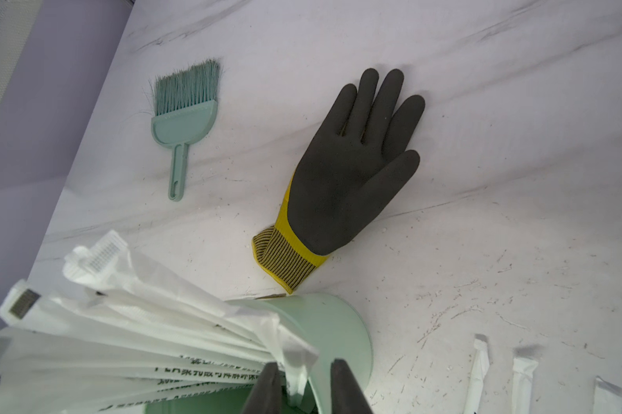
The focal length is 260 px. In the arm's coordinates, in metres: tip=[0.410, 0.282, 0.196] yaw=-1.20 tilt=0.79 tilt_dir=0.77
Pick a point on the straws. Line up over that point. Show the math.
Straws: at (135, 354)
Going straight down, the gripper lands at: (370, 328)
Offset right in the image ≈ -0.081 m
Offset up in the image ≈ 0.001 m
Image right, in the arm's axes = (cos(yaw), sin(yaw)) = (cos(-1.20), sin(-1.20)) = (0.362, -0.932)
Image up, in the arm's axes = (-sin(yaw), cos(yaw)) = (0.932, 0.362)
Move = offset right × image right + offset up × image up = -0.081 × (0.362, -0.932) + 0.001 × (0.932, 0.362) = (-0.028, 0.076) m
Goal = tip + move = (0.410, 0.282) + (-0.028, 0.076) = (0.382, 0.358) m
Length of the move = √((-0.028)² + 0.076²) = 0.081 m
Already lined up (within 0.02 m)? 0.081 ≥ 0.02, so no
